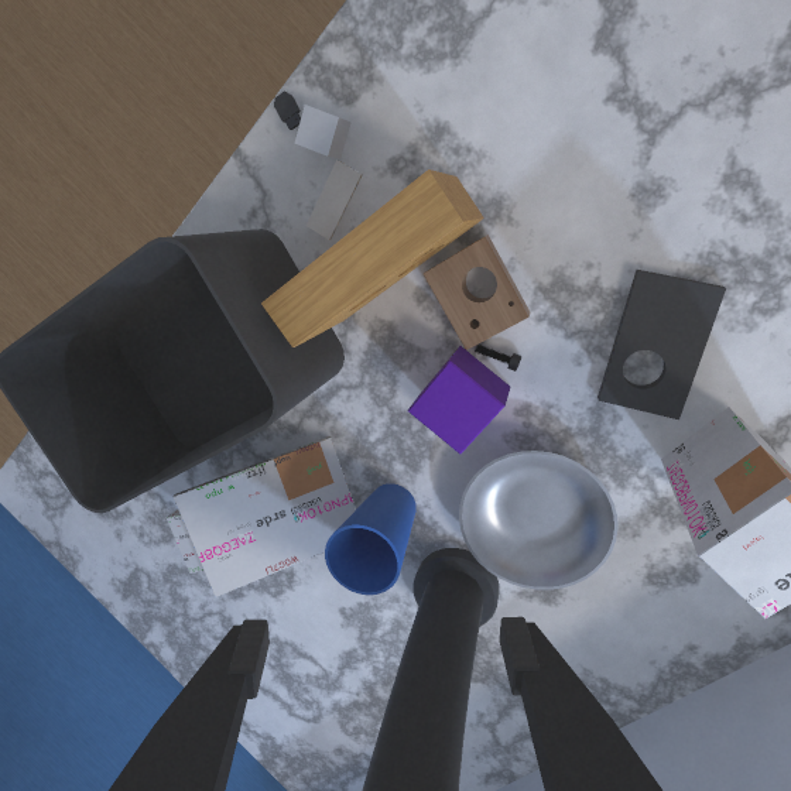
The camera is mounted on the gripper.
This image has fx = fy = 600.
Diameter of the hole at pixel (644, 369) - 0.035 meters
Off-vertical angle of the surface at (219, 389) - 90 deg
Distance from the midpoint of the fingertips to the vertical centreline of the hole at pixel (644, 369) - 0.120 meters
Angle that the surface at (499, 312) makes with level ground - 0 deg
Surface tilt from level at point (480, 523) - 42 deg
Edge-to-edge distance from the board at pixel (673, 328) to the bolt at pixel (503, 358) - 0.075 meters
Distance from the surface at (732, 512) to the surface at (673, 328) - 0.167 meters
